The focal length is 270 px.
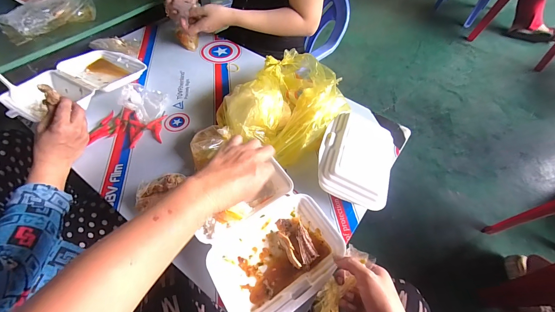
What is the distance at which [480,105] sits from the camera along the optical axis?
5.069ft

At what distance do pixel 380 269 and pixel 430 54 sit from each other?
78.39 inches

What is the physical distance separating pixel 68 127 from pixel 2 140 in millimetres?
343

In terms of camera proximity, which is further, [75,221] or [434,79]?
[434,79]

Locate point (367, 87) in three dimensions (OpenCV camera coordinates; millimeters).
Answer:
(546, -419, 1610)

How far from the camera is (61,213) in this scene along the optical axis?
434 mm

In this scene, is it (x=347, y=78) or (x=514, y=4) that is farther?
(x=514, y=4)

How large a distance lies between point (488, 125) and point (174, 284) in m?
1.71

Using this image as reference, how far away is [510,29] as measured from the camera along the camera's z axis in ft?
6.75

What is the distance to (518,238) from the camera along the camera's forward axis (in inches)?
43.67

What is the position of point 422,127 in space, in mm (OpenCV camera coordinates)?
(766, -154, 1407)

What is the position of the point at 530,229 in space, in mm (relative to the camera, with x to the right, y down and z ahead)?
(1056, 305, 1117)

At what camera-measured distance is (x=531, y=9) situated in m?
1.86

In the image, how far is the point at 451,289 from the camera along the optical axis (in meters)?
0.97

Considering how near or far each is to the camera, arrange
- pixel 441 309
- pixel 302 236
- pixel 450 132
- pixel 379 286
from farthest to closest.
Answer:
pixel 450 132 > pixel 441 309 > pixel 302 236 > pixel 379 286

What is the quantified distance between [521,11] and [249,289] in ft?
8.89

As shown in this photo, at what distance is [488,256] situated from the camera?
3.315 feet

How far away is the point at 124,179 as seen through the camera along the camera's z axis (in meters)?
0.49

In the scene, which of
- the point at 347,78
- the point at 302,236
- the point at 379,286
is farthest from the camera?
the point at 347,78

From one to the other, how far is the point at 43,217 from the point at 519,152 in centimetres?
185.6

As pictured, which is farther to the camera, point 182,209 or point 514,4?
point 514,4

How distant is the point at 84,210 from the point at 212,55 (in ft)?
1.59

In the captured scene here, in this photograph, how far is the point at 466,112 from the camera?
1.50m
